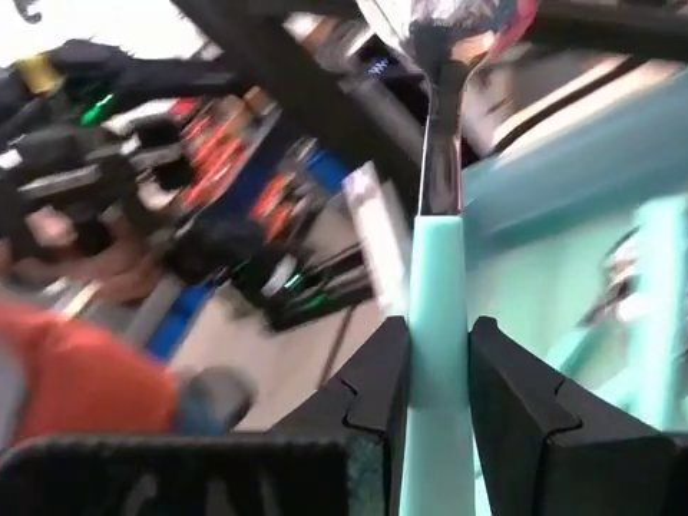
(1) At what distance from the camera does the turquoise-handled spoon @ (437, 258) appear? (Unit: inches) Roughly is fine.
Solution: 4 in
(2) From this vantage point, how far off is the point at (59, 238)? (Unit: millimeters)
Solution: 395 mm
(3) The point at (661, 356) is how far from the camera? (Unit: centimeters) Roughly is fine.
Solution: 17 cm
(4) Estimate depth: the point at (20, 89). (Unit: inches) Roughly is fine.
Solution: 16 in
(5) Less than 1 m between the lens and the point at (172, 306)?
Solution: no
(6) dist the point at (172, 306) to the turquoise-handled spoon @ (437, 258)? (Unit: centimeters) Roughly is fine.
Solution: 269 cm
